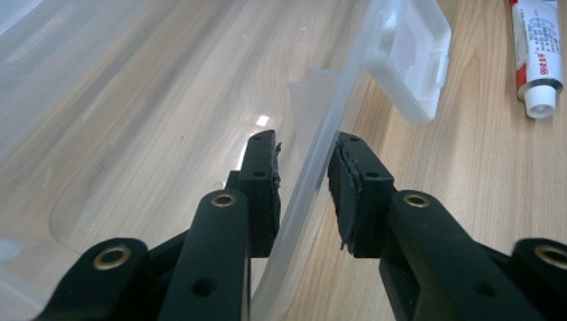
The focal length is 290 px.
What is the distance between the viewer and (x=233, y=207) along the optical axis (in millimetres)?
75

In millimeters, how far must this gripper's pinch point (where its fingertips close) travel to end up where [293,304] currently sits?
85

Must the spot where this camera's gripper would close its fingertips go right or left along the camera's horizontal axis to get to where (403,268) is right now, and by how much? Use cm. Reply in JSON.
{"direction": "right", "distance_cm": 2.1}

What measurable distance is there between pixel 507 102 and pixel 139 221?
26.0 cm

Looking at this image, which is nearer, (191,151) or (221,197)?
(221,197)

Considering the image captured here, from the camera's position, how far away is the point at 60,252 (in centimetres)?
18.2

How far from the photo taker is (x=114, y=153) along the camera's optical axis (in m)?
0.213

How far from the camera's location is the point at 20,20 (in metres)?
0.305

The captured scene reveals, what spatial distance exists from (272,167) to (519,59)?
0.724 ft

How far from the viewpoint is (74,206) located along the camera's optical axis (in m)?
0.196

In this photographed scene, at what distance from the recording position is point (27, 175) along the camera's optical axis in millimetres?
212

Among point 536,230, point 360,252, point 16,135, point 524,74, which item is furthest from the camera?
point 16,135

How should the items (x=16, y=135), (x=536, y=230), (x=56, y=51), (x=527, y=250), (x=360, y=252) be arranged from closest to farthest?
(x=527, y=250) → (x=360, y=252) → (x=536, y=230) → (x=16, y=135) → (x=56, y=51)

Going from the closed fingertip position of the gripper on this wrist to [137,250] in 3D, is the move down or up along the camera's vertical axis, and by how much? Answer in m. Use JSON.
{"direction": "down", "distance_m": 0.017}

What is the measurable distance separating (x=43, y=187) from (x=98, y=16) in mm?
195

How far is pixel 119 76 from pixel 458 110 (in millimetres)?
273

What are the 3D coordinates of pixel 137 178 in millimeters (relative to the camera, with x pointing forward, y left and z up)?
(201, 102, -12)

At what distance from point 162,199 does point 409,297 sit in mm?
165

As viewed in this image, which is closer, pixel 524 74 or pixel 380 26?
pixel 380 26

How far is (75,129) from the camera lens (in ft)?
0.750

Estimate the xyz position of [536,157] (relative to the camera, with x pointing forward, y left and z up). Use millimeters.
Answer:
(177, -156, 2)

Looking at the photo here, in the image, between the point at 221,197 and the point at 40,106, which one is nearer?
the point at 221,197

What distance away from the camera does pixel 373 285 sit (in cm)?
15.3

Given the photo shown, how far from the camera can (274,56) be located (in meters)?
0.246

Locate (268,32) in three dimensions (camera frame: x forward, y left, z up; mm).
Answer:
(262, 14, 116)

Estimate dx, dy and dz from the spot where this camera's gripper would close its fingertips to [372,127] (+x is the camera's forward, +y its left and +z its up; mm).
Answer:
(90, -52, 25)

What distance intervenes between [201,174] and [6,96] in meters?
0.206
